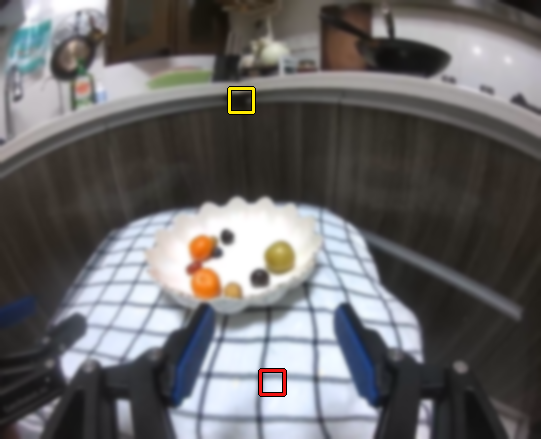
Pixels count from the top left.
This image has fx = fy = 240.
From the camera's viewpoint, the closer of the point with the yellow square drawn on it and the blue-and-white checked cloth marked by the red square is the blue-and-white checked cloth marked by the red square.
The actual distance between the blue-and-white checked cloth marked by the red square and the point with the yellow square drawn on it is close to 0.78 m.
